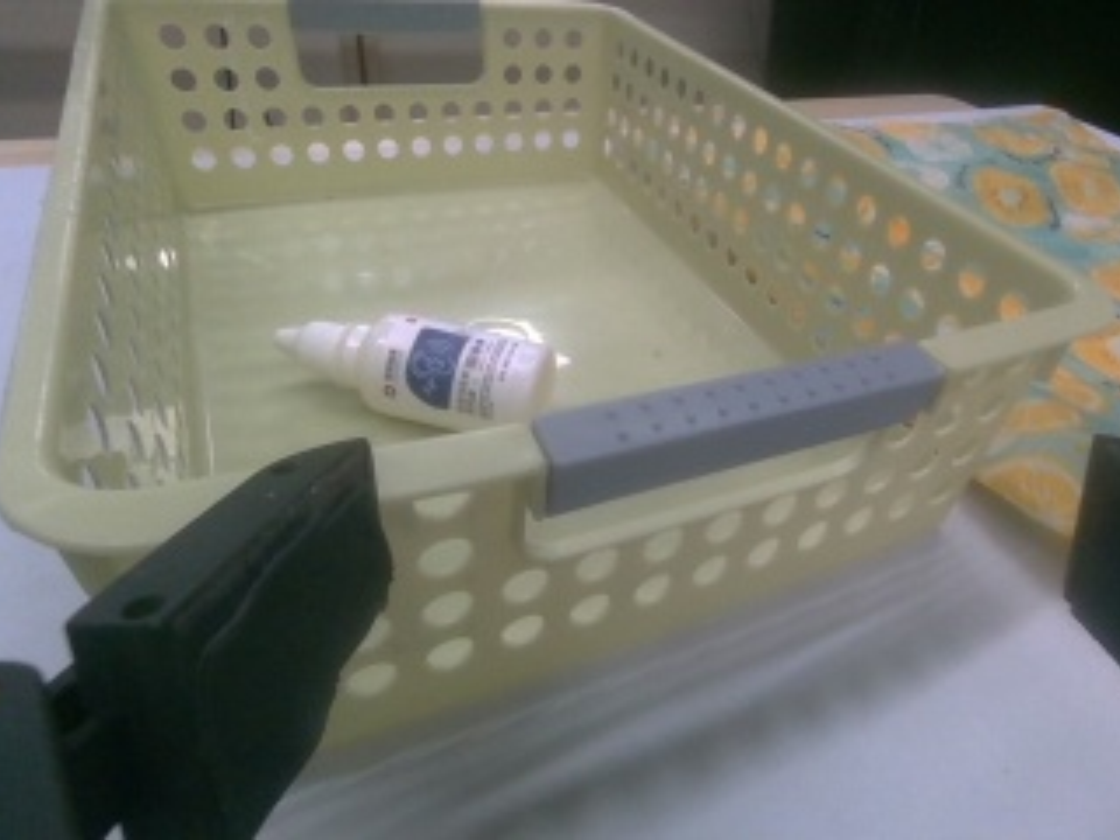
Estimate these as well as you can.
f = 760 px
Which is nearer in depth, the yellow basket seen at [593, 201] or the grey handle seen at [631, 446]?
grey handle
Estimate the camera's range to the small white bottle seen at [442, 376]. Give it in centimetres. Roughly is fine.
22
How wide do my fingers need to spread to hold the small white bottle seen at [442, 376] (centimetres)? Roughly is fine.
3
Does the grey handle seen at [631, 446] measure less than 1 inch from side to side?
yep
